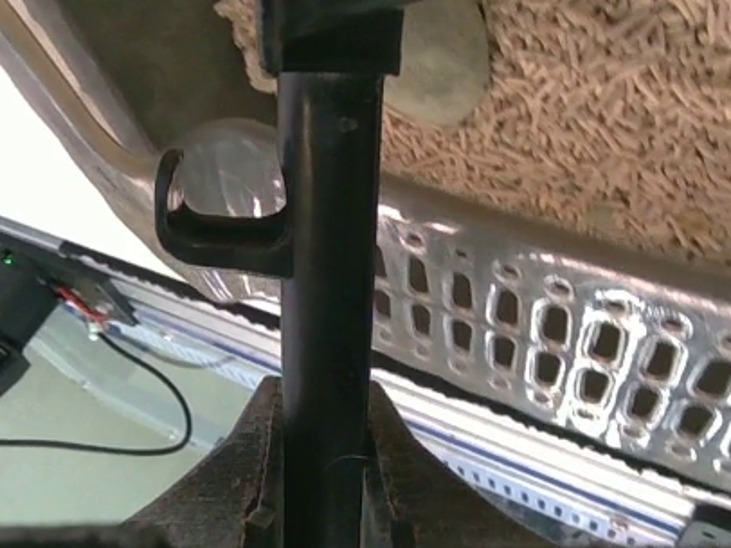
**What depth does the camera see the spot at pixel (326, 202) at?**
3.5 inches

**The spot at pixel (346, 502) — depth?**
4.1 inches

**is the spot at pixel (288, 26) behind the spot at pixel (222, 137) depth-wise
Return a boolean.**
false

**The spot at pixel (315, 237) — depth?**
3.5 inches

**please estimate depth for the spot at pixel (342, 327)**
3.7 inches

**Distance of the spot at pixel (357, 332) from the lens?**
3.8 inches

